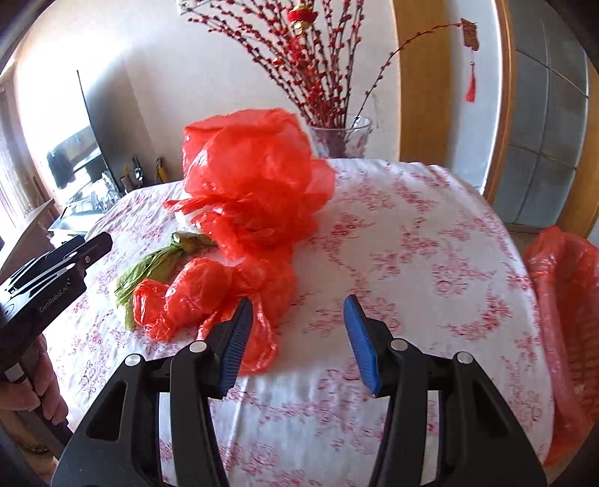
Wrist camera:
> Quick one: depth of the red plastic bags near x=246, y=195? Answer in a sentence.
The distance from the camera to the red plastic bags near x=246, y=195 is 184 mm.
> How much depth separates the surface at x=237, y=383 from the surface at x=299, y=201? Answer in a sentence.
Along the optical axis, the surface at x=299, y=201 is offset behind the surface at x=237, y=383 by 64 mm.
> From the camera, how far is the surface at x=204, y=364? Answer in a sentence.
From the lens, the surface at x=204, y=364 is about 67 mm away.
